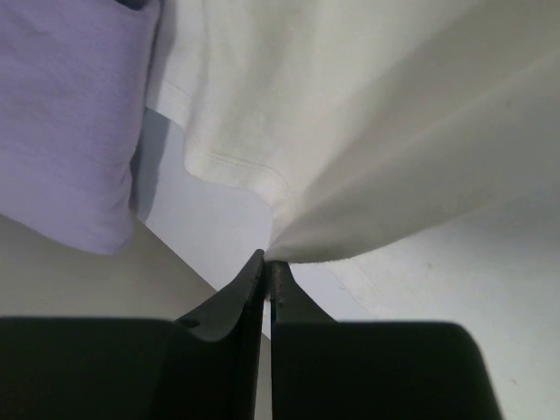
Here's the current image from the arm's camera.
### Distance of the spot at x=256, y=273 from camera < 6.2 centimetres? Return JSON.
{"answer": false}

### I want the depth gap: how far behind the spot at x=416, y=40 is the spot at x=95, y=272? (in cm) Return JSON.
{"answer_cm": 23.4}

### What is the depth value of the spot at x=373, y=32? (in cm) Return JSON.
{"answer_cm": 11.5}

